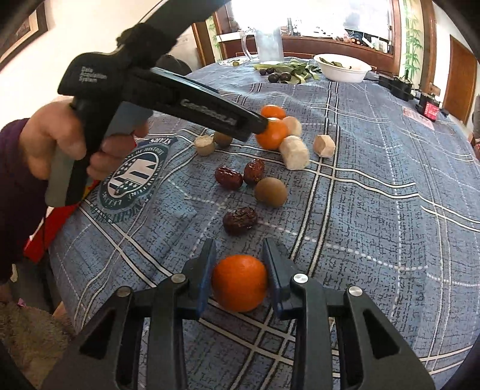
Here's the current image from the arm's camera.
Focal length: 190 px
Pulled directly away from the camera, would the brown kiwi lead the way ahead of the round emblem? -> no
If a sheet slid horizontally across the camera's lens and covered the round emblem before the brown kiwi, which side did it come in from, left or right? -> left
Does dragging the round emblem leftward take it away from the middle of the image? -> yes
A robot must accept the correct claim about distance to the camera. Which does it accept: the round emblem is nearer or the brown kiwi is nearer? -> the brown kiwi is nearer
